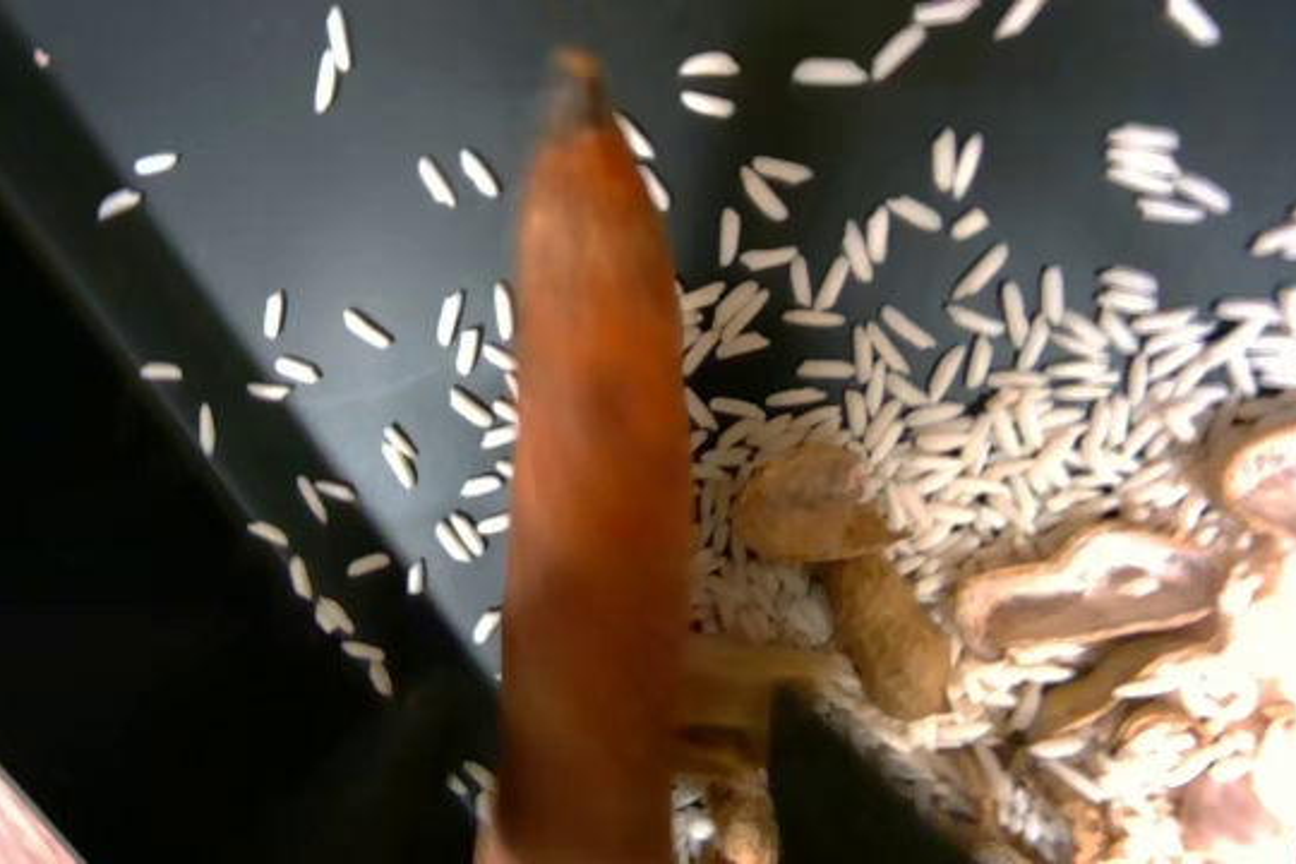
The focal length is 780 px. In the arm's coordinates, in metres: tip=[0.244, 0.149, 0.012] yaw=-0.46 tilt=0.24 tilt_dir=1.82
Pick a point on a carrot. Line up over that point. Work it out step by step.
Carrot: at (594, 634)
Where the gripper would land: (608, 711)
Offset right in the picture ≈ 0.001 m
Offset up in the picture ≈ 0.017 m
Picture right, in the arm's axes = (cos(yaw), sin(yaw)) = (cos(-0.46), sin(-0.46)) = (0.896, -0.444)
Picture up, in the arm's axes = (-sin(yaw), cos(yaw)) = (0.444, 0.896)
Move = offset right × picture right + offset up × picture up = 0.001 × (0.896, -0.444) + 0.017 × (0.444, 0.896) = (0.008, 0.015) m
Target = tip + move = (0.244, 0.149) + (0.008, 0.015) = (0.252, 0.164) m
Distance to move = √(0.008² + 0.015²) = 0.017 m
Lined up before the move (within 0.02 m)? 0.017 < 0.02, so yes
